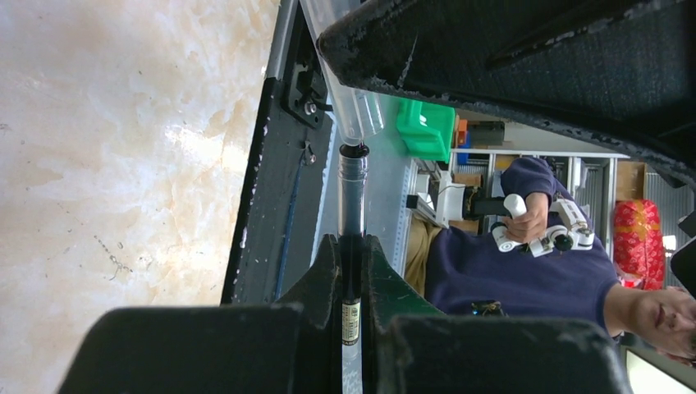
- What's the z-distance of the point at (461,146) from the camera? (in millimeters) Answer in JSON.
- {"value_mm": 3983}
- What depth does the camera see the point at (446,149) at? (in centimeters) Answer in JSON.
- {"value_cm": 76.0}
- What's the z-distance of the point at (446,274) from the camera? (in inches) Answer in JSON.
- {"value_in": 40.6}
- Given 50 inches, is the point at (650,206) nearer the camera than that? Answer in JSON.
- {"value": false}
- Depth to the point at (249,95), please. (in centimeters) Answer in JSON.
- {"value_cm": 29.0}
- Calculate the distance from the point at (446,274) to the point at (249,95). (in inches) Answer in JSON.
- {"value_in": 34.5}
